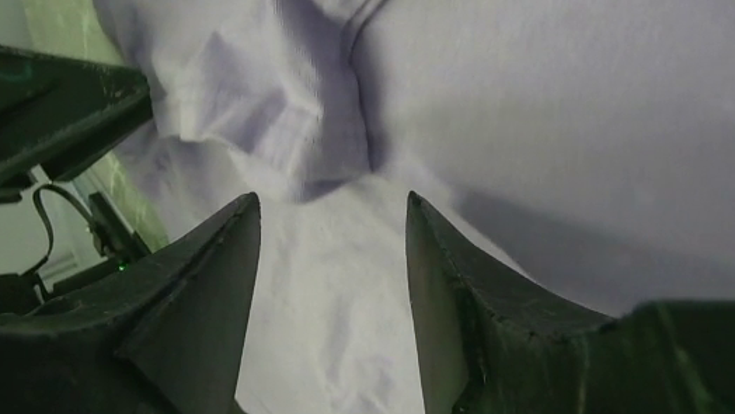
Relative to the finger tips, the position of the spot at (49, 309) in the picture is lower.
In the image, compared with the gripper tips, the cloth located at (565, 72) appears higher.
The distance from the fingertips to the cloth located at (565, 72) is 7 centimetres.
